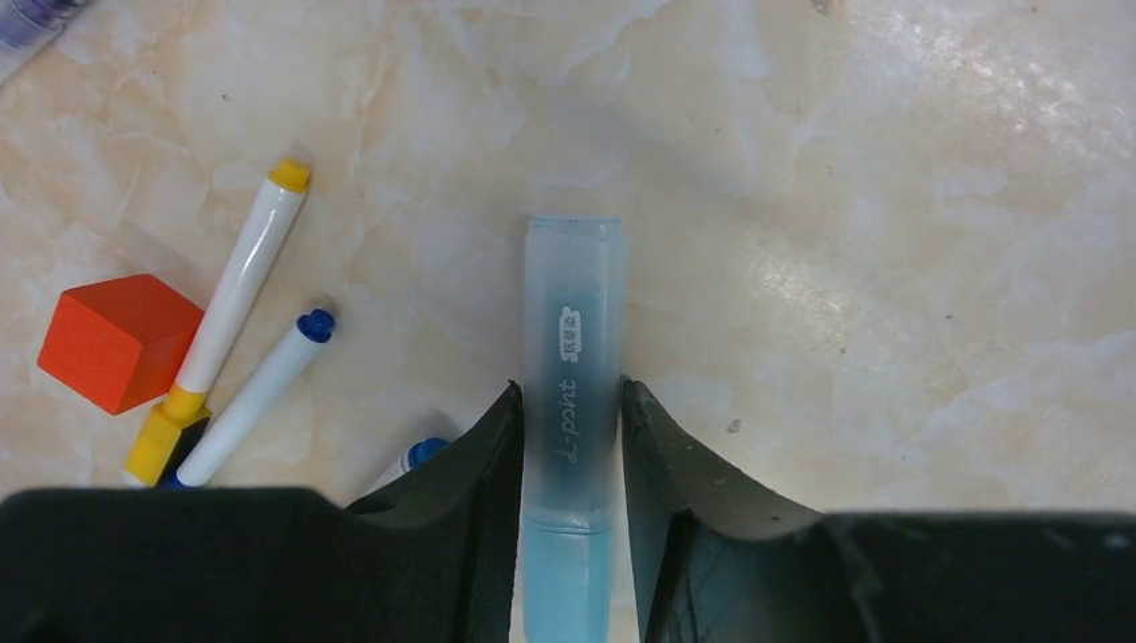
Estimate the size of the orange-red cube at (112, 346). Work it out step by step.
Physical span ≈ 3.6 cm
Edges: (88, 398), (147, 274)
Span in pixels = √((147 - 88)² + (398 - 274)²) = 137 px
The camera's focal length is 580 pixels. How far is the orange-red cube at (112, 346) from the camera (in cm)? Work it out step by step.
Depth = focal length · physical span / span in pixels = 580 · 3.6 / 137 = 15.2 cm
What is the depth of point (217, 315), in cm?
15.5
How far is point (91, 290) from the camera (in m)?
0.148
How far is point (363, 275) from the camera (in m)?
0.156
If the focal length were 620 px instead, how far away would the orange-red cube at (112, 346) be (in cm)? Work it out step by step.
Depth = focal length · physical span / span in pixels = 620 · 3.6 / 137 = 16.3 cm
